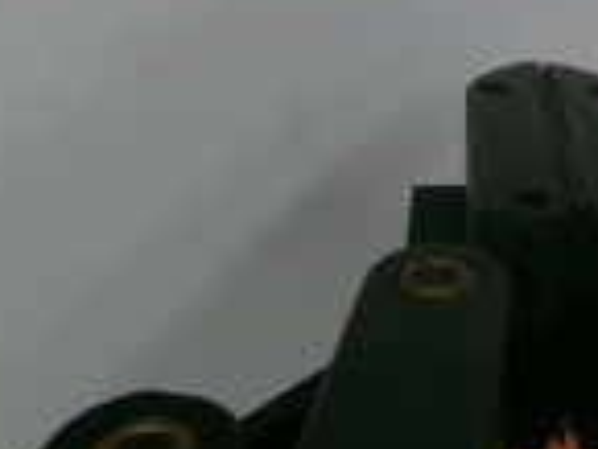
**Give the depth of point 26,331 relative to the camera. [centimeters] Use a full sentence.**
In this image, the depth of point 26,331 is roughly 13.7 cm.

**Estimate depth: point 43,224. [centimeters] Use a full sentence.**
Point 43,224 lies at roughly 14.0 cm from the camera.

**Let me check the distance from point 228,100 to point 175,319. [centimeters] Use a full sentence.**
Point 228,100 and point 175,319 sit about 3.3 cm from each other.

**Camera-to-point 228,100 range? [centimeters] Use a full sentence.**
The estimated depth of point 228,100 from the camera is 14.1 cm.

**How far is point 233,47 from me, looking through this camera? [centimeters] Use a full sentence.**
Measured from the camera, point 233,47 is 14.3 cm away.

